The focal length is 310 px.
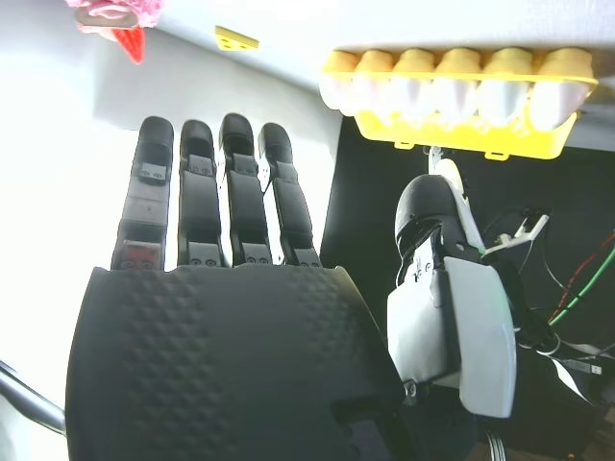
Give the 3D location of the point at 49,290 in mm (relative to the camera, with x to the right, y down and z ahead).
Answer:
(-297, 49, 336)

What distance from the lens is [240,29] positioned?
0.33 m

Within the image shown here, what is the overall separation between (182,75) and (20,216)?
25.6 centimetres

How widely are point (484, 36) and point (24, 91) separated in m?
0.44

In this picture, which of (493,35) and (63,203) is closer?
(493,35)

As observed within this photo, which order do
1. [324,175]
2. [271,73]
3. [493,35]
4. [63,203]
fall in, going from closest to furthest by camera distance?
[493,35] → [63,203] → [271,73] → [324,175]

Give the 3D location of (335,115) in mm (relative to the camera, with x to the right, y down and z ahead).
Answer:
(57, -278, 643)

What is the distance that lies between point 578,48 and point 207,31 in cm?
37.2

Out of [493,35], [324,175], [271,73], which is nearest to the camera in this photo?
[493,35]

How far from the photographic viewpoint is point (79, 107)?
1.047 feet

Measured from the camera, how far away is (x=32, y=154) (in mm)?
300

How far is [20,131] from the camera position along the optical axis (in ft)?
0.94

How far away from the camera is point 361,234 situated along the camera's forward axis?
0.74m

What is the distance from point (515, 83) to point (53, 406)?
0.60m

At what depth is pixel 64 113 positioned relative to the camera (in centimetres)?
31.2

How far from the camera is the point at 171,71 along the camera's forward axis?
387 millimetres

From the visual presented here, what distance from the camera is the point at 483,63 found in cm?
29.0

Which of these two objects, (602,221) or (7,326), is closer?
(7,326)

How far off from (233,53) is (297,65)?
9.0 centimetres

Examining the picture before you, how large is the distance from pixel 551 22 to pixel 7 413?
2.182ft

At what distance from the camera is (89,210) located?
351 mm

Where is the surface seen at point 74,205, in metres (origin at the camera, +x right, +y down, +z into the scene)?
(-0.267, -0.048, 0.338)
